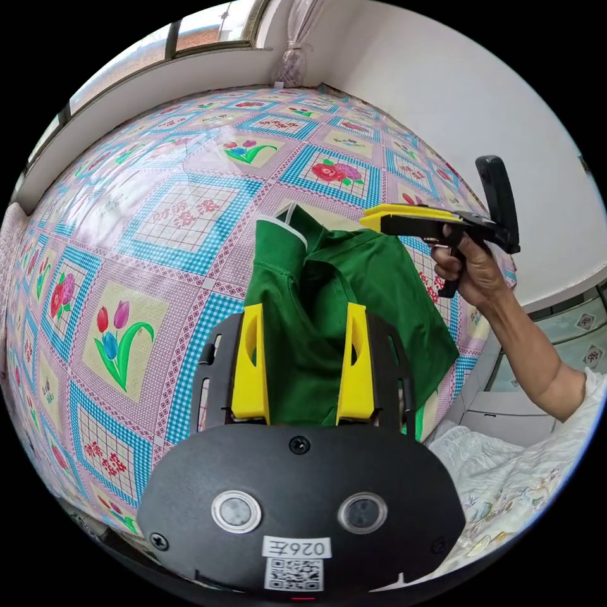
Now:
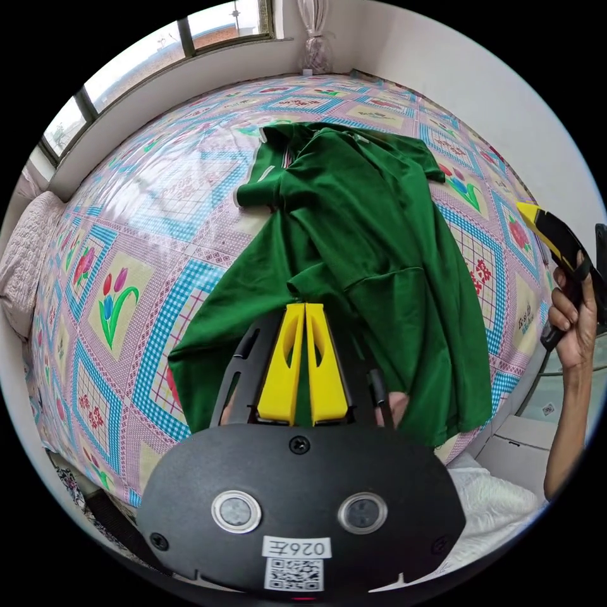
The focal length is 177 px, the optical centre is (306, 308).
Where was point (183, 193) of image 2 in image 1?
[181, 220]
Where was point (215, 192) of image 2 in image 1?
[220, 223]
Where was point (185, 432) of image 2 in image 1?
hidden
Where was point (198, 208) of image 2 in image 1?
[205, 240]
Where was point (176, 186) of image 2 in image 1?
[169, 210]
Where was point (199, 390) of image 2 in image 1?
hidden
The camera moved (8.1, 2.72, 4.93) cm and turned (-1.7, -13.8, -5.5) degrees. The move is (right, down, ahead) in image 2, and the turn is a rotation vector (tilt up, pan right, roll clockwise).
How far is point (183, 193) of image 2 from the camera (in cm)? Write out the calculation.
In image 1: (181, 220)
Lens distortion: too large to triangulate
Depth ≈ 23.3 cm
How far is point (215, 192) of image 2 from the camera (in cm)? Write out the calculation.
In image 1: (220, 223)
Lens distortion: too large to triangulate
Depth ≈ 22.7 cm
